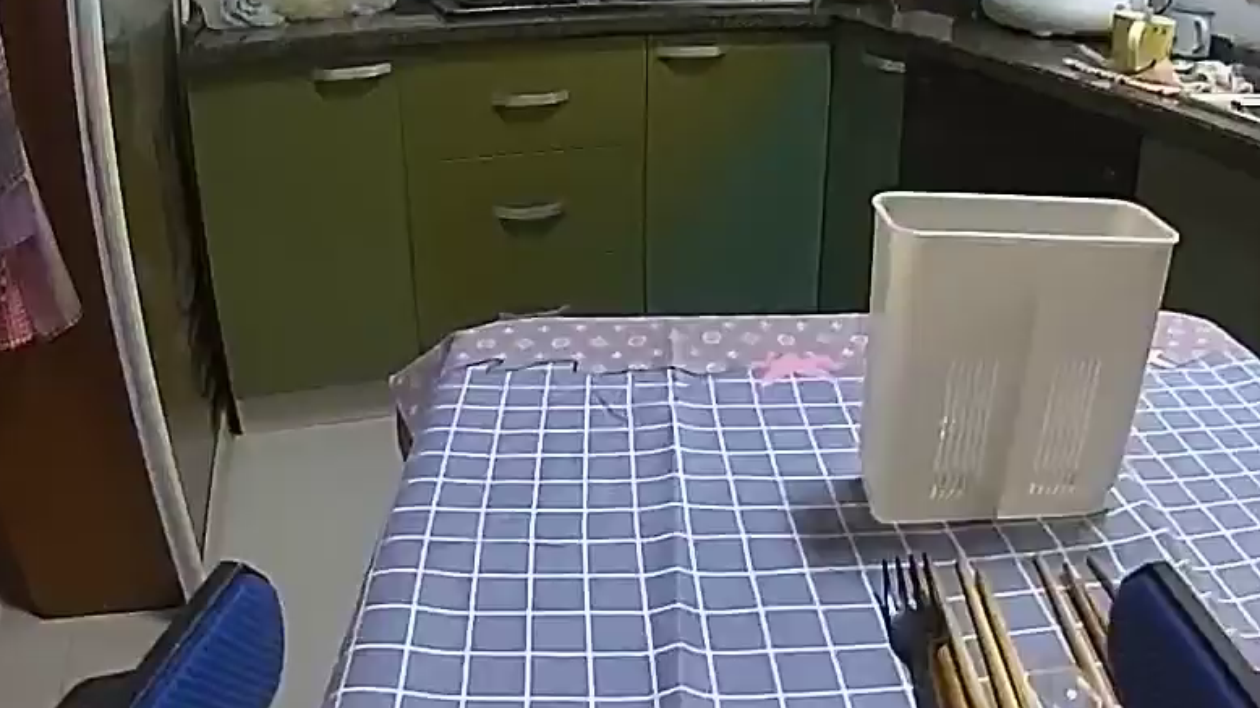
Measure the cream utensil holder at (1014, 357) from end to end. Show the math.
Real size ≈ 16.7 cm
Edge pixels: (1007, 520), (1026, 196)
Size in the image = √((1026 − 1007)² + (520 − 196)²) = 325 px
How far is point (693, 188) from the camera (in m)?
2.022
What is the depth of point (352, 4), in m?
1.865
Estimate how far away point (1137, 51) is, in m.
1.307
